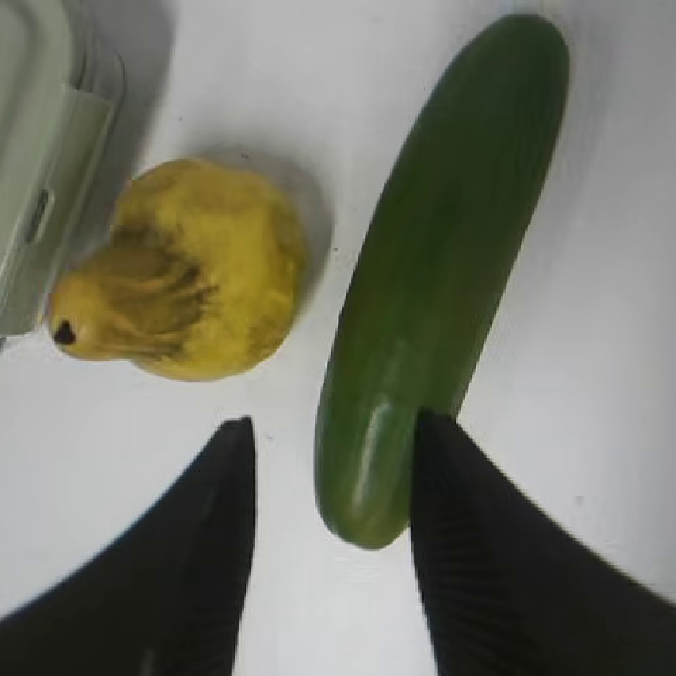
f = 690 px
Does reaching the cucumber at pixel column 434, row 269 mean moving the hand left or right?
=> Easy: right.
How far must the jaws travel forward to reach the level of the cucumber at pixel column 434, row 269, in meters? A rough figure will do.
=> Looks like 0.10 meters.
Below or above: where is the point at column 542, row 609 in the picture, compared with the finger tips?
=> In the picture, the point at column 542, row 609 is below the finger tips.
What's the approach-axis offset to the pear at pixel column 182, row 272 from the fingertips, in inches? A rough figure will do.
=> 3 inches.
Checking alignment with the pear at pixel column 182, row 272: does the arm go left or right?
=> Pretty sure it's left.
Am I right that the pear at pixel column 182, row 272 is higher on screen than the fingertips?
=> Yes.
